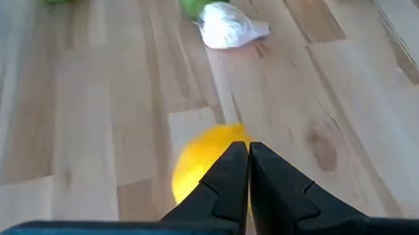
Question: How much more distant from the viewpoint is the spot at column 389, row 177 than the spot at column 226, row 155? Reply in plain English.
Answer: The spot at column 389, row 177 is more remote from the camera than the spot at column 226, row 155 by 13.1 cm.

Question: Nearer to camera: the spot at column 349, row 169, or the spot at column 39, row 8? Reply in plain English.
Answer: Looking at the spot at column 349, row 169 and the spot at column 39, row 8, what sits nearer the lens is the spot at column 349, row 169.

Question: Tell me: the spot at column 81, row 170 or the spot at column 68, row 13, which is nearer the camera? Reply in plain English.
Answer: Of the two, the spot at column 81, row 170 and the spot at column 68, row 13, the one nearest the camera is the spot at column 81, row 170.

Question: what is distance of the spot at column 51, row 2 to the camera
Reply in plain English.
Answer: Measured from the camera, the spot at column 51, row 2 is 32.1 cm away.

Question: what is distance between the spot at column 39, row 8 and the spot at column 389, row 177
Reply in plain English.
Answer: Measured in 3D, the distance from the spot at column 39, row 8 to the spot at column 389, row 177 is 34.7 cm.

